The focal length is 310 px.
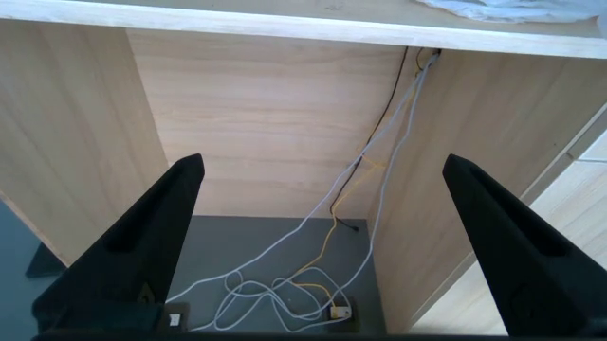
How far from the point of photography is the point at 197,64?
2.760ft

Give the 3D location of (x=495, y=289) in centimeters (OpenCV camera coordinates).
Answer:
(5.7, 3.3, 9.4)

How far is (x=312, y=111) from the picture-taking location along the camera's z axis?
969mm

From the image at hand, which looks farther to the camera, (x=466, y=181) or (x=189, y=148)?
(x=189, y=148)

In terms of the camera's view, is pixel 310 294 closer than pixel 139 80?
No

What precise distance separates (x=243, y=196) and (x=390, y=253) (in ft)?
1.97

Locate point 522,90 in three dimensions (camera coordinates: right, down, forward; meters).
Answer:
(0.372, -0.154, 0.539)

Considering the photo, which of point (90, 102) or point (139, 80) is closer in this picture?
point (90, 102)

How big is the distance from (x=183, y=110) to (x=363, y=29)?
83.5 cm

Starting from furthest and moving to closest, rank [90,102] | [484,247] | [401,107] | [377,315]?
[377,315] → [401,107] → [90,102] → [484,247]

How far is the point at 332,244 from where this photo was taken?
128.9cm

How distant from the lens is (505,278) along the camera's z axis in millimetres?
91

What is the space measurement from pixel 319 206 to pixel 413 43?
3.591ft

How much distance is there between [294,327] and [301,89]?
80.5 cm

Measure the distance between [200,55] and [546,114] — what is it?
0.77m

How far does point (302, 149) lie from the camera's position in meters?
1.08

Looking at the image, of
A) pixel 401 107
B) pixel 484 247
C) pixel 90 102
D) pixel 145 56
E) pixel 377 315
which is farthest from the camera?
pixel 377 315

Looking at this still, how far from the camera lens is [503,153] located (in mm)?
581

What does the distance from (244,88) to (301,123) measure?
0.21 metres

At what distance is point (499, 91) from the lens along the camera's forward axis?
1.944 ft

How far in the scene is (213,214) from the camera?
4.368ft

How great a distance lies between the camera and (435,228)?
0.80 metres

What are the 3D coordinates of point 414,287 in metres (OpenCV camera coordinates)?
(0.313, 0.315, 0.907)
